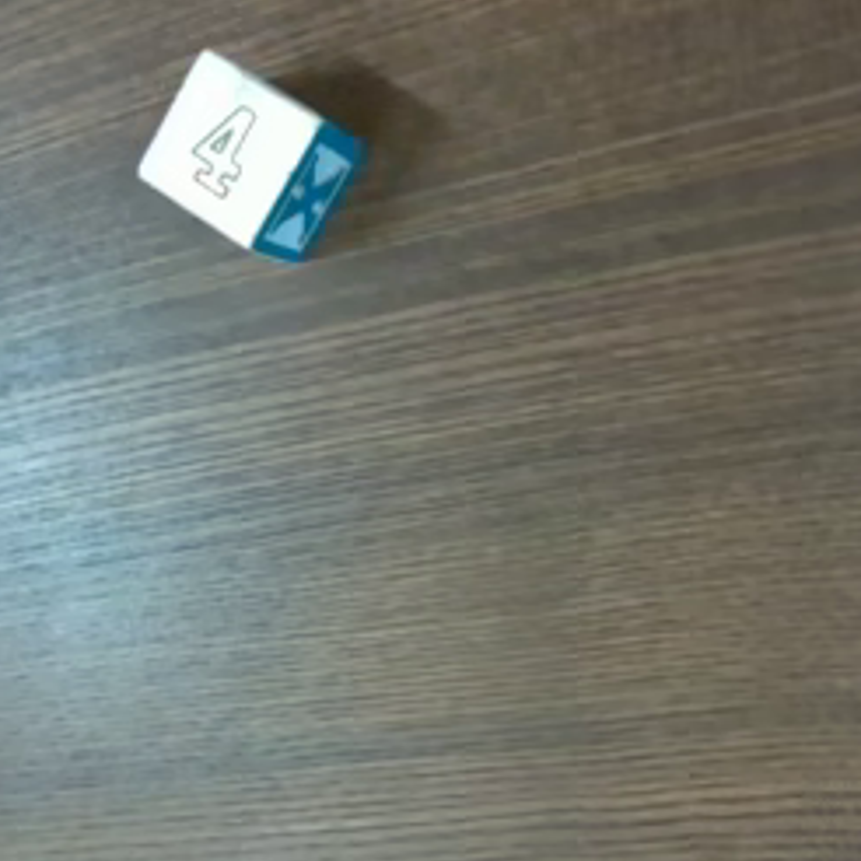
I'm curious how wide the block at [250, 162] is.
39 mm
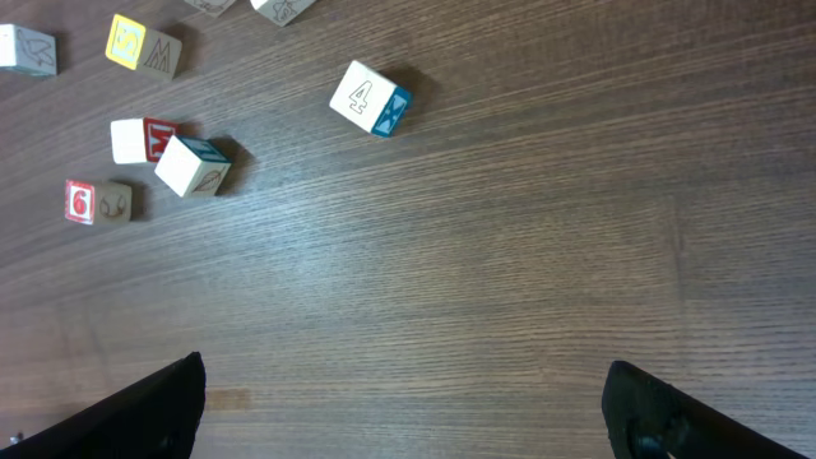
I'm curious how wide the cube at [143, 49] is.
29 mm
